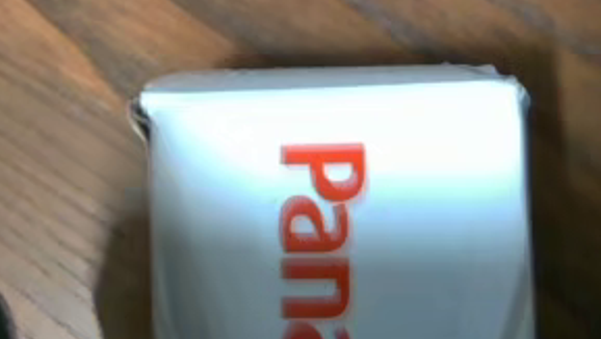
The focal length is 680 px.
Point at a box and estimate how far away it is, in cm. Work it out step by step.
Location: (346, 327)
Opposite edges: (152, 280), (530, 263)
Span in pixels = √((530 - 152)² + (280 - 263)²) = 378 px
Real span ≈ 4.7 cm
Depth = focal length × real span / span in pixels = 680 × 4.7 / 378 = 8.5 cm
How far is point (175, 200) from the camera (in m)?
0.086
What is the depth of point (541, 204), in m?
0.103
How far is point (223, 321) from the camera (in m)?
0.082
